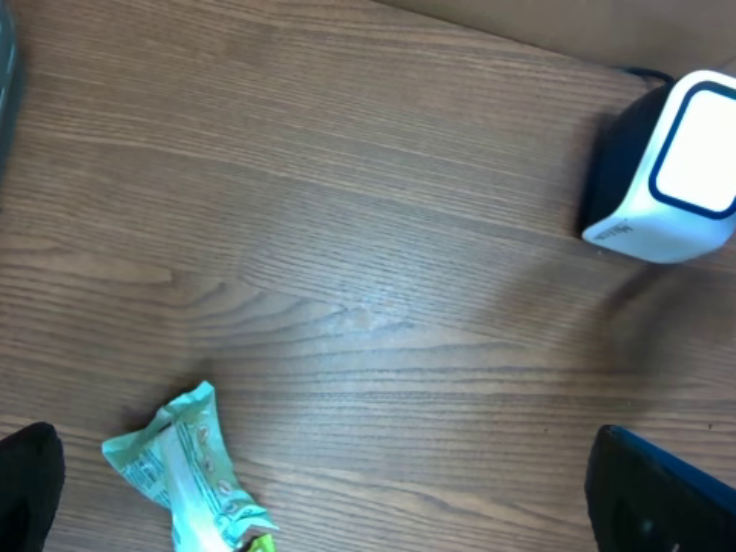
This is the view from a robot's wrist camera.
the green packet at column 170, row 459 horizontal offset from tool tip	Left by 9 cm
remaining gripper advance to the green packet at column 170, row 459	16 cm
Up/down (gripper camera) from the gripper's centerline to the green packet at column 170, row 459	Down
